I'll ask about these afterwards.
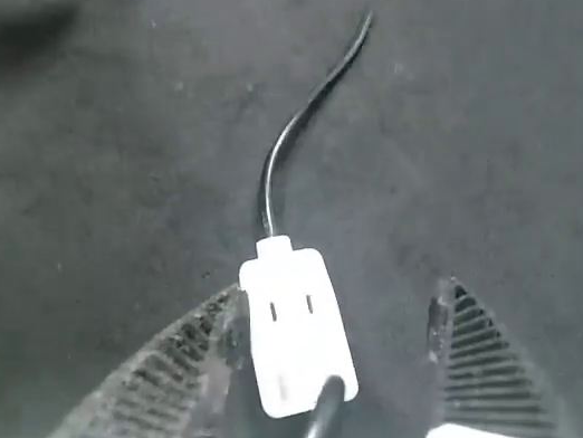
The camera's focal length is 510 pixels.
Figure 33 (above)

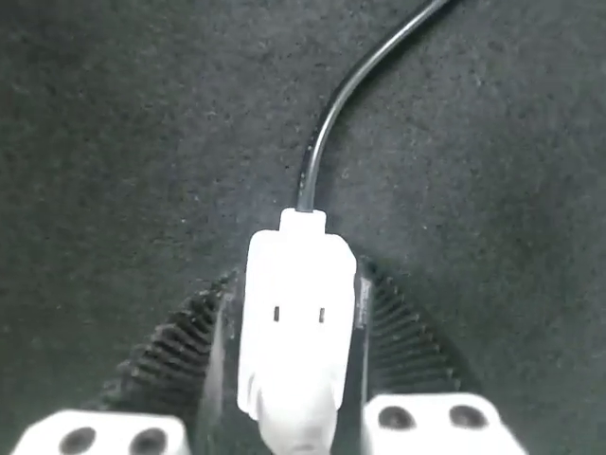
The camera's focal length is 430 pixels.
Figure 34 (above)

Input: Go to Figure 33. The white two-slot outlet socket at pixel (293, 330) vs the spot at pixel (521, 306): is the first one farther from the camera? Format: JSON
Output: {"estimate": false}
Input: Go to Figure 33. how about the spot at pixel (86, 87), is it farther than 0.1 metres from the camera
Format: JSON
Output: {"estimate": true}
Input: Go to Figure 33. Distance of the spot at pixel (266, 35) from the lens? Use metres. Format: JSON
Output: {"estimate_m": 0.219}
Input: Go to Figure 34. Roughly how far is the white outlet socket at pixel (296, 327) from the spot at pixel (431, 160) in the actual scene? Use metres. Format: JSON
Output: {"estimate_m": 0.062}
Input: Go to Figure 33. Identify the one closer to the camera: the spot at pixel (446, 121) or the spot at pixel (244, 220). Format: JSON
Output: {"estimate": "spot at pixel (244, 220)"}
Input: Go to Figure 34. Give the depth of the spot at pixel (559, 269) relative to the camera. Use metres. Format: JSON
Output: {"estimate_m": 0.138}
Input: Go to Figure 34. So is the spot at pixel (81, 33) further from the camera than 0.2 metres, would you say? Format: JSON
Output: {"estimate": false}
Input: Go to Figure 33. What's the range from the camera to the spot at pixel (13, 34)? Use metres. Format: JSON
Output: {"estimate_m": 0.195}
